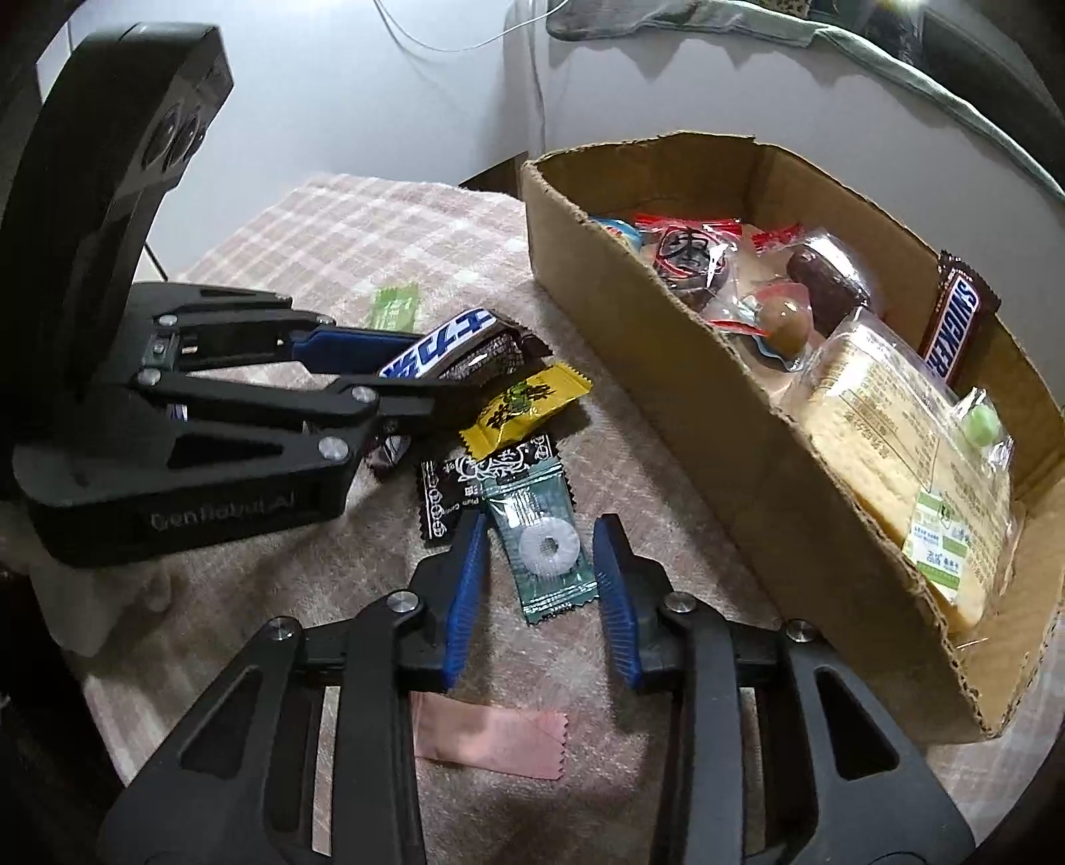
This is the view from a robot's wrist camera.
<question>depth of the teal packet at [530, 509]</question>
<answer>It's about 12.5 centimetres away.</answer>
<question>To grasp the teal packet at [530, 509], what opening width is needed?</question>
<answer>roughly 2.2 centimetres</answer>
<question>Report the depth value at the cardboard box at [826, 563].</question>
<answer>Maybe 7.3 centimetres.</answer>
